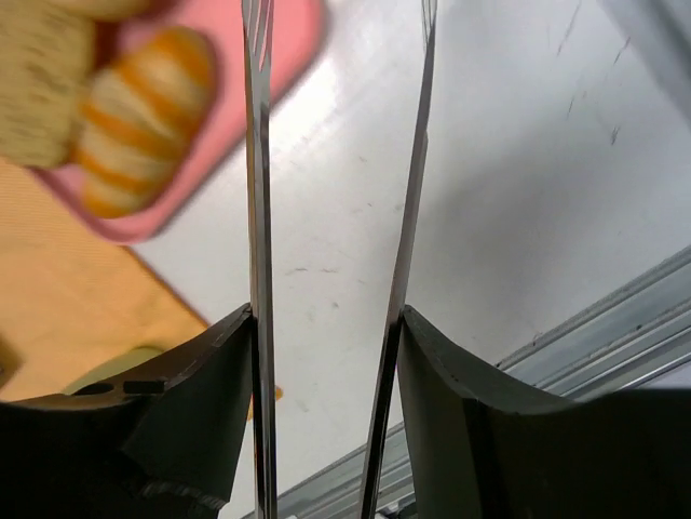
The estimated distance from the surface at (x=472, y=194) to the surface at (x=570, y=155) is 5.8 cm.
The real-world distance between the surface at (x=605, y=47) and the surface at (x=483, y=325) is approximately 17.7 cm.
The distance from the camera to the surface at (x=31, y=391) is 37.6 cm.
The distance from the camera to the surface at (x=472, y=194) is 25.8 cm.
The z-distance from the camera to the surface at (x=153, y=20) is 24.8 cm.
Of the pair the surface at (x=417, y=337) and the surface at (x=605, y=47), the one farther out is the surface at (x=605, y=47).
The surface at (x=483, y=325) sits 29.0 cm from the camera.
